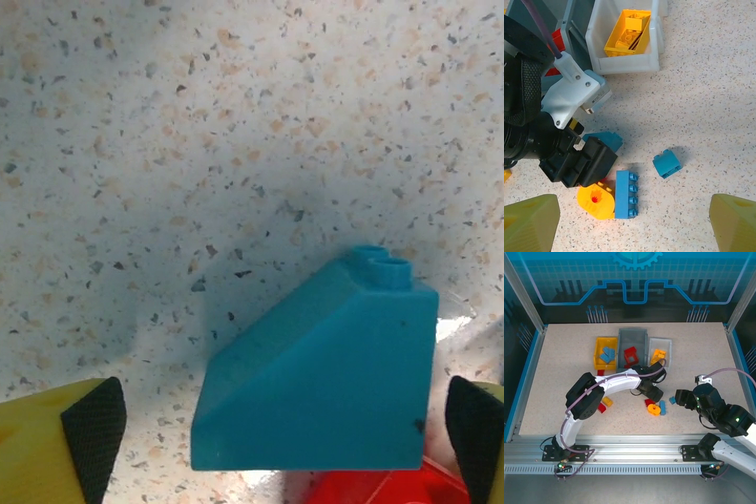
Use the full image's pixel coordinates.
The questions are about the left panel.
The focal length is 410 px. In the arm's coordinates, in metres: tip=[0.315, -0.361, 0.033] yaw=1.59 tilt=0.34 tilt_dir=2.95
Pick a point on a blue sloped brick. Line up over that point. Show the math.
Blue sloped brick: pixel (317, 378)
Spot straight below the gripper: (285, 401)
Error right in the image ≈ 0.006 m
Error up in the image ≈ 0.012 m
Image right, in the arm's axes = (cos(yaw), sin(yaw)) = (cos(1.59), sin(1.59)) = (-0.019, 1.000)
Image up, in the arm's axes = (-sin(yaw), cos(yaw)) = (-1.000, -0.019)
Move = error right × image right + error up × image up = 0.006 × (-0.019, 1.000) + 0.012 × (-1.000, -0.019) = (-0.012, 0.006) m
New position = tip + move = (0.315, -0.361) + (-0.012, 0.006) = (0.303, -0.355) m
Length of the move = √((-0.012)² + 0.006²) = 0.013 m
Already lined up (within 0.02 m)? 0.013 < 0.02, so yes
